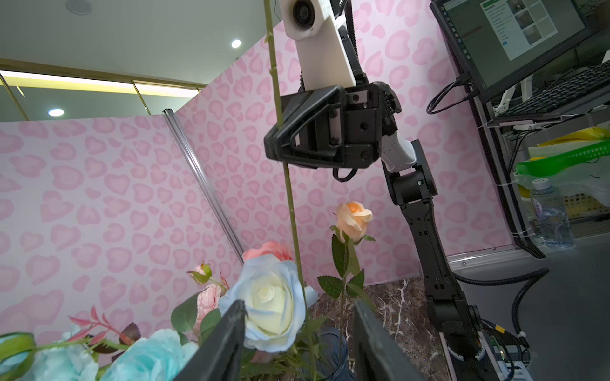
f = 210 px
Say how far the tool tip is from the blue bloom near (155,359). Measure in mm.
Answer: 140
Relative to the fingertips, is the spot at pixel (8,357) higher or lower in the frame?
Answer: lower
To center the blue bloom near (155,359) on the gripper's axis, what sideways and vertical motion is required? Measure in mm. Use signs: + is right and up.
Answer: -106, -89
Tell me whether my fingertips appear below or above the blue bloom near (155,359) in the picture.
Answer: above
